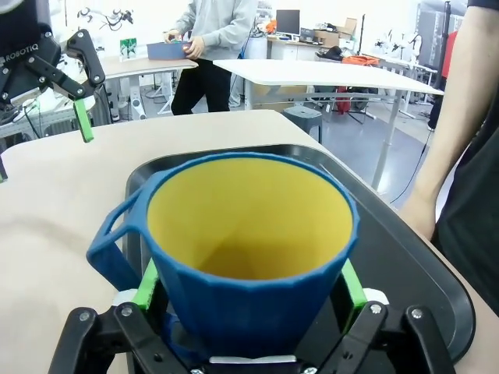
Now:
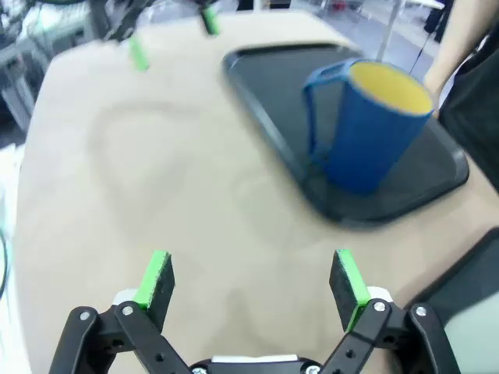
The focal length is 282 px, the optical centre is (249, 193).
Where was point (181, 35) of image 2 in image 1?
[116, 137]
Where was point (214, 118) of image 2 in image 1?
[85, 251]
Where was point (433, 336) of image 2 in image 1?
on the gripper
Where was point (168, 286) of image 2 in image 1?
on the gripper
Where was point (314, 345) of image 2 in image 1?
out of view
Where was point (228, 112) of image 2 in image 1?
hidden
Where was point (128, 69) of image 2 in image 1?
[44, 173]
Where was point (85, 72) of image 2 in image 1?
[13, 169]
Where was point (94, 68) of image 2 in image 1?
[21, 167]
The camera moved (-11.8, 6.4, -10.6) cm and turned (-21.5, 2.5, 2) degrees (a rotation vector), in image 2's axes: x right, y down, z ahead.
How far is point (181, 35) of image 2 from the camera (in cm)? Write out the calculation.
In image 1: (116, 137)
Lens distortion: too large to triangulate
Estimated depth ≈ 46.7 cm
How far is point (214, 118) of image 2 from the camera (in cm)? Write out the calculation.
In image 1: (85, 251)
Lens distortion: too large to triangulate
Estimated depth ≈ 33.0 cm
